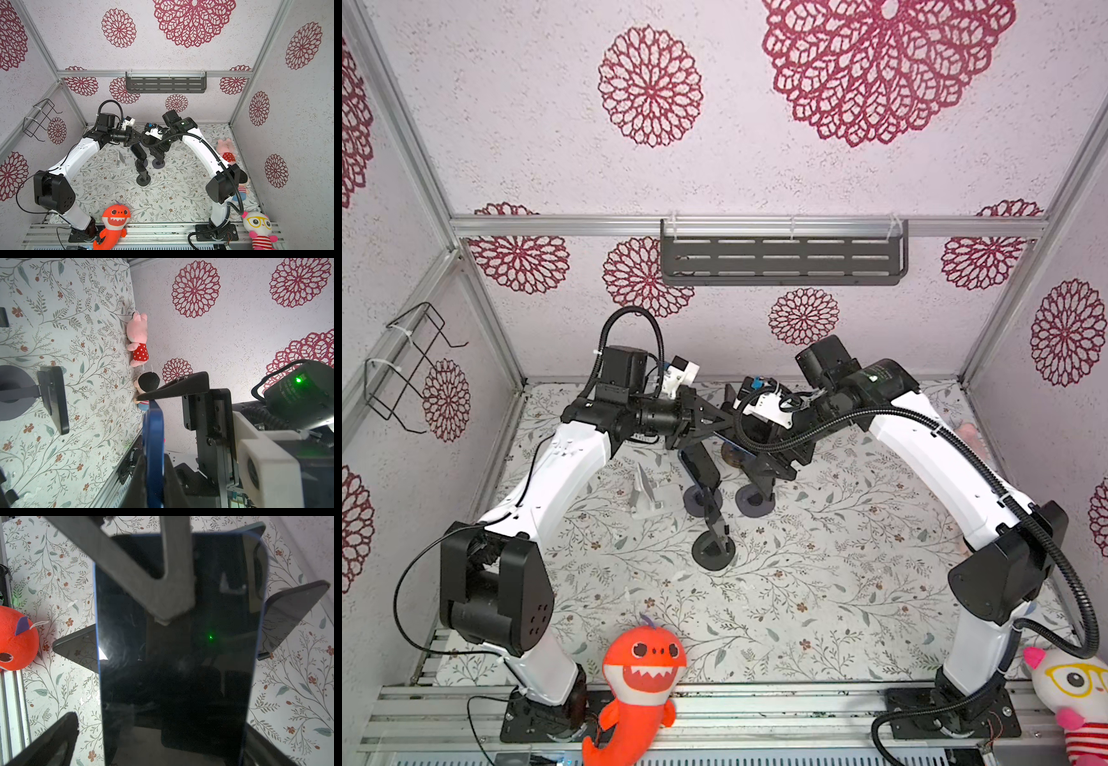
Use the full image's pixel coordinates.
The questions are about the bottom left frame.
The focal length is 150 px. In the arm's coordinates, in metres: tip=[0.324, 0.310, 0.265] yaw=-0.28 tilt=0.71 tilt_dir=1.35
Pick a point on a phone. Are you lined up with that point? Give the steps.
Phone: pixel (178, 667)
Going straight down, the gripper lands at: (149, 721)
Offset right in the image ≈ 0.015 m
Offset up in the image ≈ 0.029 m
Image right, in the arm's axes = (cos(yaw), sin(yaw)) = (cos(-0.28), sin(-0.28)) = (0.961, -0.276)
Image up, in the arm's axes = (-sin(yaw), cos(yaw)) = (0.276, 0.961)
Move = offset right × image right + offset up × image up = 0.015 × (0.961, -0.276) + 0.029 × (0.276, 0.961) = (0.022, 0.024) m
New position = tip + move = (0.324, 0.310) + (0.022, 0.024) = (0.346, 0.334) m
Length of the move = √(0.022² + 0.024²) = 0.033 m
Lined up (within 0.02 m)? 0.033 ≥ 0.02, so no
